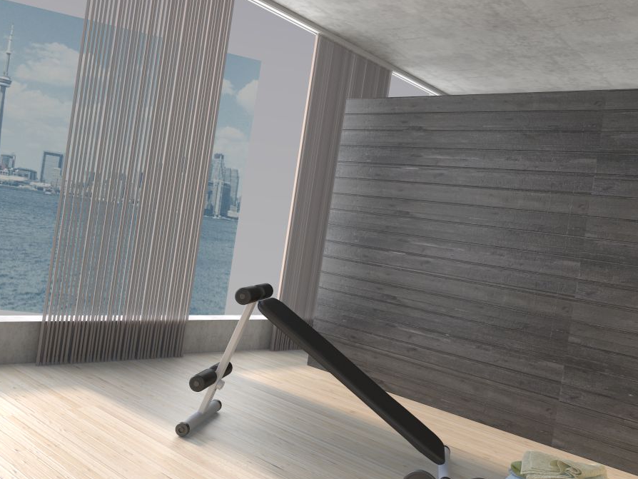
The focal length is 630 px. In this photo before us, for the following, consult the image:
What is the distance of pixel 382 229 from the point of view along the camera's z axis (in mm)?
4691

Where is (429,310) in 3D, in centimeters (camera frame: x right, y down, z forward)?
(76, 49, 437)

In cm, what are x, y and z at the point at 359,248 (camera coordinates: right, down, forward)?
(31, 7, 481)

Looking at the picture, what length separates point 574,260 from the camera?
376cm

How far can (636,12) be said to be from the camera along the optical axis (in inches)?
161

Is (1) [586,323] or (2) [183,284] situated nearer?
(1) [586,323]

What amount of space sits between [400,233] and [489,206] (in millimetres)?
704

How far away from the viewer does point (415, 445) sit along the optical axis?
9.43ft

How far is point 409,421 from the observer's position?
3.04 meters

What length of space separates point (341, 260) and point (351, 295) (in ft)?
0.93

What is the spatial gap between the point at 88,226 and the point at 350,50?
114 inches

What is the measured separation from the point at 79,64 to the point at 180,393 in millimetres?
2066

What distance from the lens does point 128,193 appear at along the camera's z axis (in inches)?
166

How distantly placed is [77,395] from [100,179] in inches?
54.0

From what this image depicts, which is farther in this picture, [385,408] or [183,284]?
[183,284]

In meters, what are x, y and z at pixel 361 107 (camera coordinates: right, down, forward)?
(0.33, -1.02, 4.93)

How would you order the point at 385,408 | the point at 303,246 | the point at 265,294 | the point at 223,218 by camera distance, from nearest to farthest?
the point at 385,408, the point at 265,294, the point at 303,246, the point at 223,218

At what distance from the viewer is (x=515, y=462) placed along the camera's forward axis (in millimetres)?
2902

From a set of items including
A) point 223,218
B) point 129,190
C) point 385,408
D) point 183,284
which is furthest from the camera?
point 223,218

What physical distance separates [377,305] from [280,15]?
243cm

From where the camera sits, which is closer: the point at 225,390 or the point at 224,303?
the point at 225,390

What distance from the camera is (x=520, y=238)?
3.99 m

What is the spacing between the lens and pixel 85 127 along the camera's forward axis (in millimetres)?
3917
